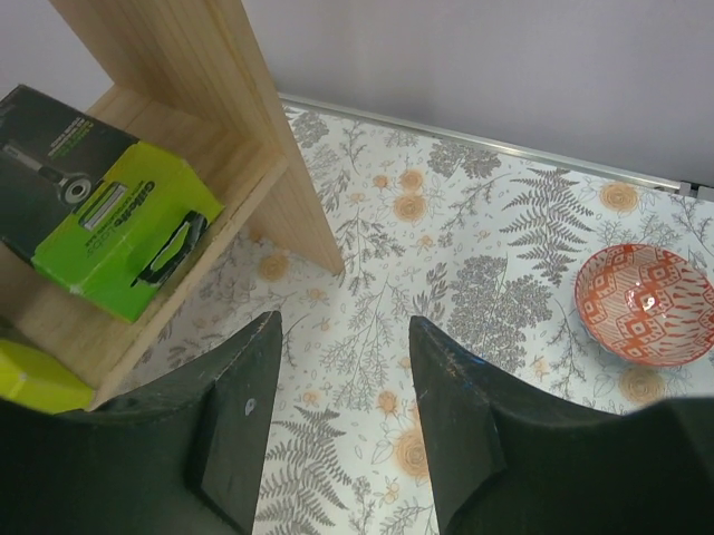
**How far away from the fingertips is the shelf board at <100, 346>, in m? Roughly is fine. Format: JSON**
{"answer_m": 0.20}

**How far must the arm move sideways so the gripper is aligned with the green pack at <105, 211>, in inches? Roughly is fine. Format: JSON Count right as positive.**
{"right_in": -6}

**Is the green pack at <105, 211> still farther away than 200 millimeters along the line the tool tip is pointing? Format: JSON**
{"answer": false}

